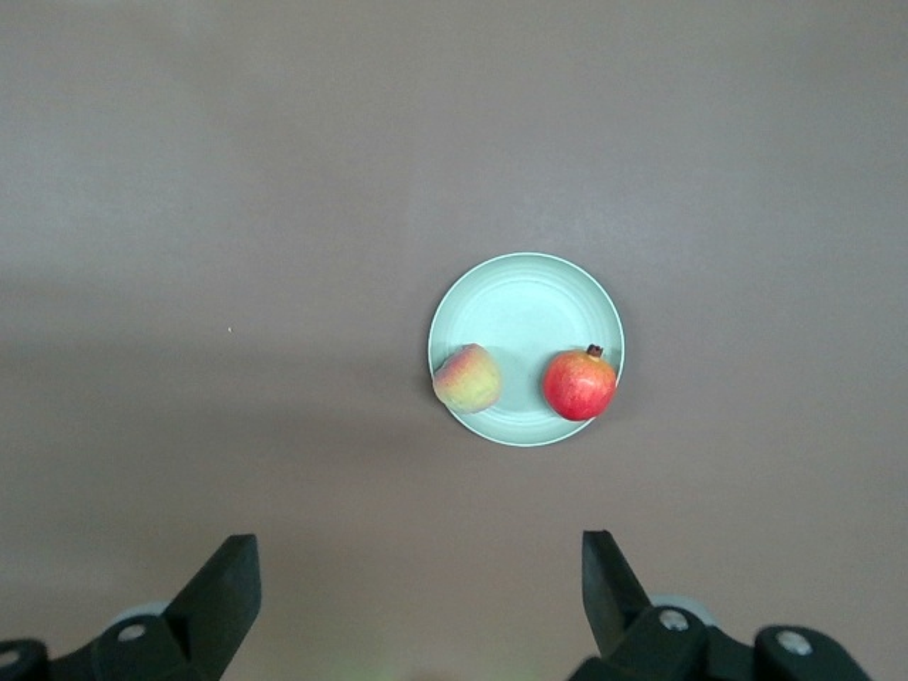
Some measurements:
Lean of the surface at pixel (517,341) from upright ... 89 deg
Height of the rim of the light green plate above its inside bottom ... 1.8cm
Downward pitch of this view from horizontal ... 83 deg
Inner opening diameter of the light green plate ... 21.2cm
